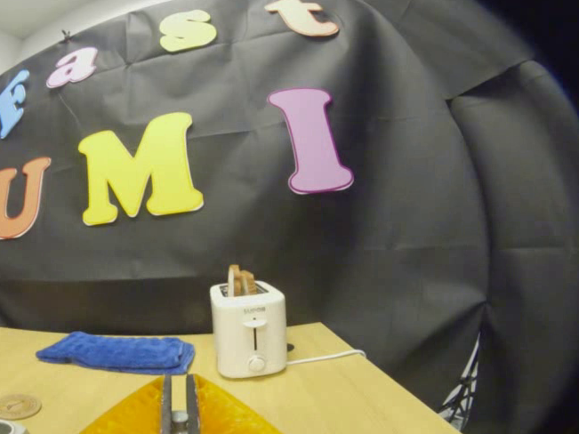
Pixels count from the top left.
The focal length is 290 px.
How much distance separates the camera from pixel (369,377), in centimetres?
39.5 cm
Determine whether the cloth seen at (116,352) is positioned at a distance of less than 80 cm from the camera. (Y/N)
Y
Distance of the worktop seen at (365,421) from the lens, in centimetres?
27.2 cm
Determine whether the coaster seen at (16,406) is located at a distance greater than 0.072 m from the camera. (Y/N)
Y
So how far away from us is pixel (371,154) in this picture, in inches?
26.7 in
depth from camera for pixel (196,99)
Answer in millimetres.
701 mm
